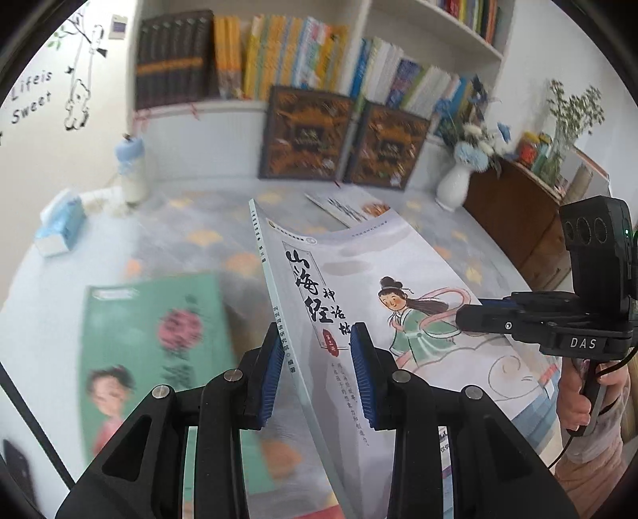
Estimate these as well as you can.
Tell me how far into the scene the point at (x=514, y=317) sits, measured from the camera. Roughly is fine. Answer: Roughly 0.12 metres
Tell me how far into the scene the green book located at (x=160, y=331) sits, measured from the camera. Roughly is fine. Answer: Roughly 0.19 metres
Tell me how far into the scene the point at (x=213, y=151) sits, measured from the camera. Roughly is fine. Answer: Roughly 0.49 metres
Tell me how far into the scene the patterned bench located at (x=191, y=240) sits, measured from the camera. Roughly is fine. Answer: Roughly 0.36 metres
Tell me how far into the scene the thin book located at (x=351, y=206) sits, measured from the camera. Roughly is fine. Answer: Roughly 0.54 metres
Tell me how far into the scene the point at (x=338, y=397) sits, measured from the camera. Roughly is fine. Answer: Roughly 0.11 metres
